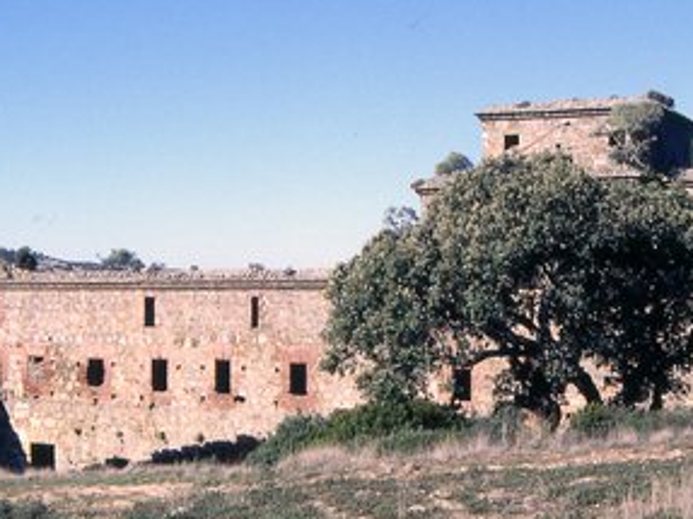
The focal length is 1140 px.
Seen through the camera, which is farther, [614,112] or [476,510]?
[614,112]

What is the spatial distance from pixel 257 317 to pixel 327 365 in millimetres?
6815

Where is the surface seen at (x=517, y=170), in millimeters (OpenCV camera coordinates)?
(3669, -1904, 24304)

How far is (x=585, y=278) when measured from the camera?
2351 centimetres

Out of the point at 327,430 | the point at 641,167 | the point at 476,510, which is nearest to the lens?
the point at 476,510

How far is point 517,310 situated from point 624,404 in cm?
328

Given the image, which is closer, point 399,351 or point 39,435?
point 399,351

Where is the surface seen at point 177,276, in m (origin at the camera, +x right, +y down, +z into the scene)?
(-4.75, 0.49, 32.40)

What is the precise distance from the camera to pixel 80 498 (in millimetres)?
17529

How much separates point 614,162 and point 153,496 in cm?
1896

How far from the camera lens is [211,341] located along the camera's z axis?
3193 centimetres

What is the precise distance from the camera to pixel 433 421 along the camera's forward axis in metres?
22.5

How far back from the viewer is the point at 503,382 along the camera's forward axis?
2490 cm

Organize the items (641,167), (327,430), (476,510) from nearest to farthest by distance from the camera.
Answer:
(476,510), (327,430), (641,167)

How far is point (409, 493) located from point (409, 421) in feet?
23.3

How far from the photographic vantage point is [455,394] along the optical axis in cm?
2707

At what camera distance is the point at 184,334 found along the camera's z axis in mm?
32300

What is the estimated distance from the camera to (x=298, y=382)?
101 ft

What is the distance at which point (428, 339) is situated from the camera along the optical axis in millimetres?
23327

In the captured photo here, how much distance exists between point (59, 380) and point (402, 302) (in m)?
14.7

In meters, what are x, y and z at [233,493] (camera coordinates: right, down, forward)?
(-1.67, 3.46, 16.81)

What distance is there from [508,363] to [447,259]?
4281 mm
